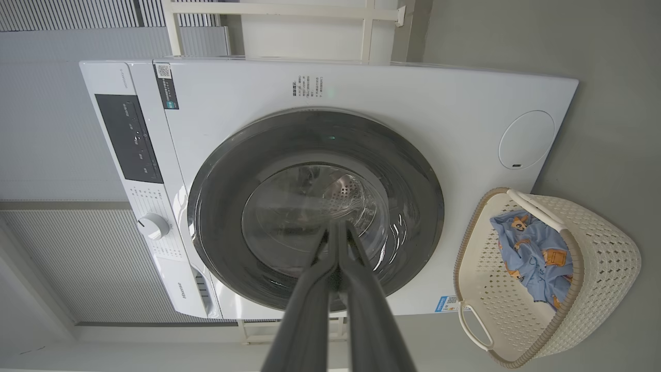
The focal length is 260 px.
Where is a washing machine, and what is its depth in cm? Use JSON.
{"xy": [265, 148], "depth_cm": 36.8}
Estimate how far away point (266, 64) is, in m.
0.36
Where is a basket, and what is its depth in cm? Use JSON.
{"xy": [531, 332], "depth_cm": 45.6}
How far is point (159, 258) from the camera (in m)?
0.52
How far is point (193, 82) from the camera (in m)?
0.36
